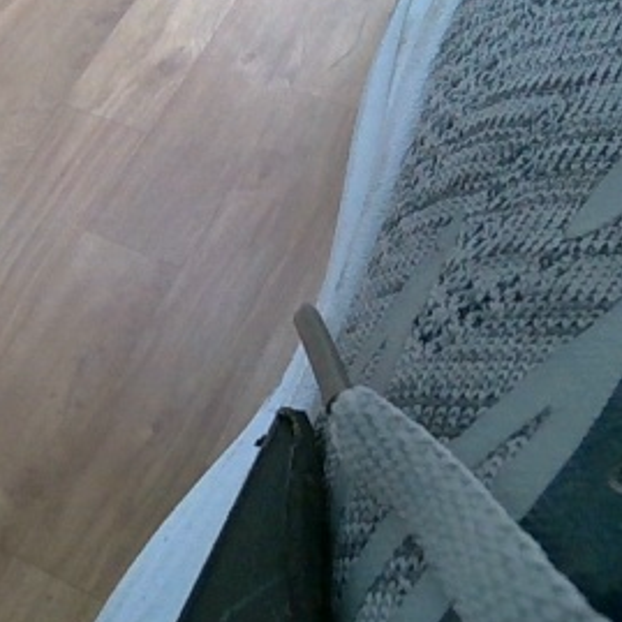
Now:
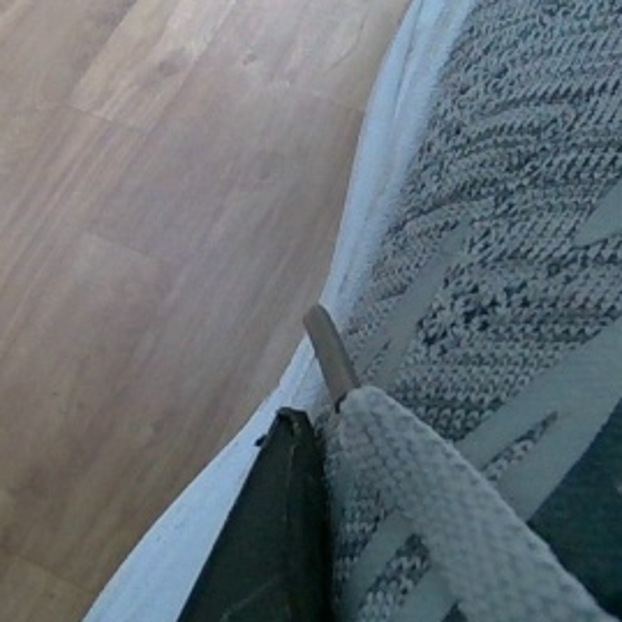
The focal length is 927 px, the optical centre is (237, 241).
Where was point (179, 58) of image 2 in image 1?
[178, 57]
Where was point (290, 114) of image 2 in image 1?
[289, 113]
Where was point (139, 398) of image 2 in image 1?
[138, 398]
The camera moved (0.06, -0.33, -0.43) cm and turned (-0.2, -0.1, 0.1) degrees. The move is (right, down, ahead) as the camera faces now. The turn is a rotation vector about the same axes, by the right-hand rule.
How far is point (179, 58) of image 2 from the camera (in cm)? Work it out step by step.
Same point in image 1: (178, 57)
Lens distortion: small
Without the rotation = (178, 57) rotated by (0.2, 0.1, -0.1) degrees = (179, 54)
Disparity in y = 54 - 58 = -4 px, too small to triangulate
Depth: about 99.8 cm
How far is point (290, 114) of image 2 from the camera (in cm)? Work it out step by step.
Same point in image 1: (289, 113)
Lens distortion: small
Without the rotation = (289, 113) rotated by (0.2, 0.1, -0.1) degrees = (290, 110)
Disparity in y = 110 - 114 = -4 px, too small to triangulate
Depth: about 94.9 cm
